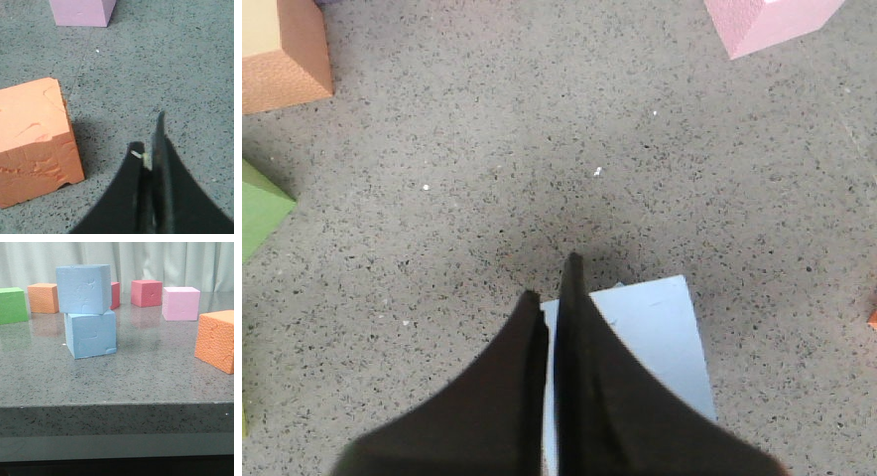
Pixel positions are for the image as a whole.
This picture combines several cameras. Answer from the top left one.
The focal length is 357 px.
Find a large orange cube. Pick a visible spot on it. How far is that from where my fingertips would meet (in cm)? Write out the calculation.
Where the fingertips would meet: at (153, 168), depth ≈ 11.7 cm
Large orange cube: at (24, 139), depth ≈ 23.2 cm
Forward = object depth - fingertip depth = 23.2 - 11.7 = 11.5 cm
Right of the fingertips ≈ -8.0 cm
Down from the fingertips ≈ 1.3 cm
Total distance = sqrt(forward^2 + right^2 + down^2) = sqrt(11.5^2 + (-8.0)^2 + 1.3^2) = 14.1 cm
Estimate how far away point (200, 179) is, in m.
0.27
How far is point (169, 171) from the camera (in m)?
0.09
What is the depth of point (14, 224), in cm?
25.2
